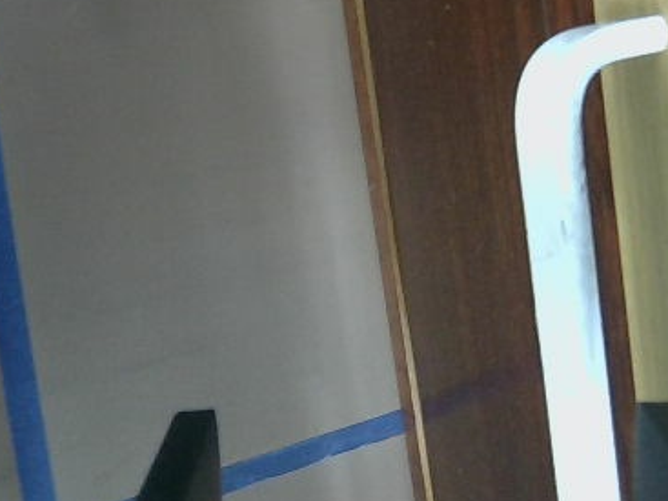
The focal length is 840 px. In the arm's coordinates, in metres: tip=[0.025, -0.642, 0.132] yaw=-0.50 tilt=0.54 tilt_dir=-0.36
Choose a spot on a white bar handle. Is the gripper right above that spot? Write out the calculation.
White bar handle: pixel (572, 245)
Spot straight below the gripper: (174, 292)
Gap right in the picture ~ 0.031 m
Gap up in the picture ~ 0.034 m
Picture right, in the arm's axes = (cos(yaw), sin(yaw)) = (cos(-0.50), sin(-0.50)) = (0.878, -0.479)
Picture up, in the arm's axes = (-sin(yaw), cos(yaw)) = (0.479, 0.878)
Move = gap right * picture right + gap up * picture up = 0.031 * (0.878, -0.479) + 0.034 * (0.479, 0.878) = (0.044, 0.015) m
Goal = tip + move = (0.025, -0.642) + (0.044, 0.015) = (0.069, -0.627) m
Distance to move = sqrt(0.044**2 + 0.015**2) = 0.046 m
Lined up (within 0.02 m)? 0.046 >= 0.02, so no
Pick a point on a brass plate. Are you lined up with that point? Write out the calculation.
Brass plate: pixel (663, 153)
Spot straight below the gripper: (174, 292)
Gap right in the picture ~ 0.056 m
Gap up in the picture ~ 0.052 m
Picture right, in the arm's axes = (cos(yaw), sin(yaw)) = (cos(-0.50), sin(-0.50)) = (0.878, -0.479)
Picture up, in the arm's axes = (-sin(yaw), cos(yaw)) = (0.479, 0.878)
Move = gap right * picture right + gap up * picture up = 0.056 * (0.878, -0.479) + 0.052 * (0.479, 0.878) = (0.074, 0.019) m
Goal = tip + move = (0.025, -0.642) + (0.074, 0.019) = (0.099, -0.623) m
Distance to move = sqrt(0.074**2 + 0.019**2) = 0.076 m
Lined up (within 0.02 m)? 0.076 >= 0.02, so no
